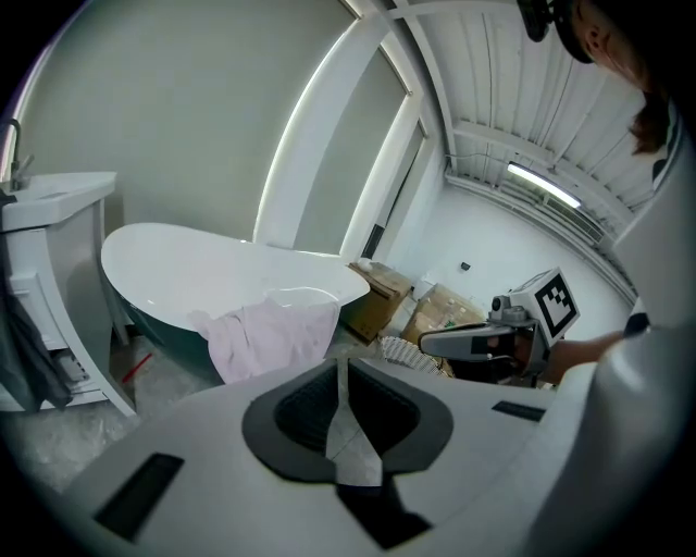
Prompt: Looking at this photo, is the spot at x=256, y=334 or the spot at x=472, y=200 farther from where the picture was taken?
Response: the spot at x=472, y=200

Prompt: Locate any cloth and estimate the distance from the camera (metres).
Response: x=265, y=338, 0.275m

